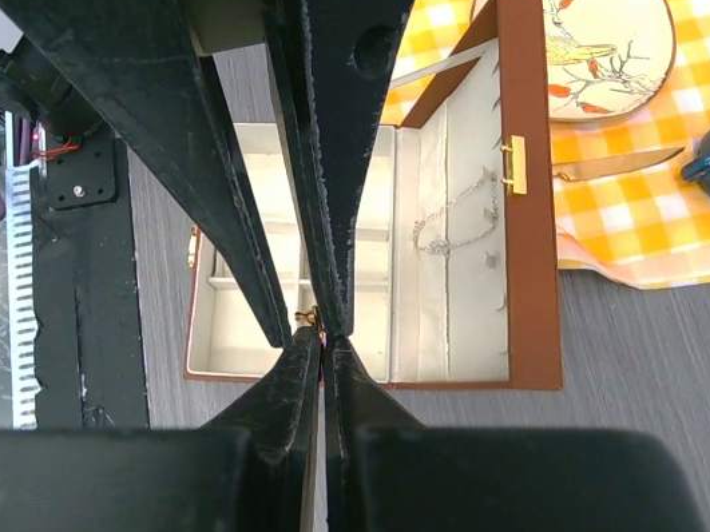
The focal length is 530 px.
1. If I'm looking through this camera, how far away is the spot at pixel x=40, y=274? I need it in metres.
0.497 metres
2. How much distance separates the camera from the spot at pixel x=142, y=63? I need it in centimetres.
7.6 centimetres
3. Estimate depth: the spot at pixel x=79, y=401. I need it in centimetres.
46.8 centimetres
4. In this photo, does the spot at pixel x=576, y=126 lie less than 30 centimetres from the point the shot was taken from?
no
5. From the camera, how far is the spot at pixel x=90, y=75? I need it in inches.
2.9 inches
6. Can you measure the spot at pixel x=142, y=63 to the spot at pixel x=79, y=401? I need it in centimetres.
47.8 centimetres
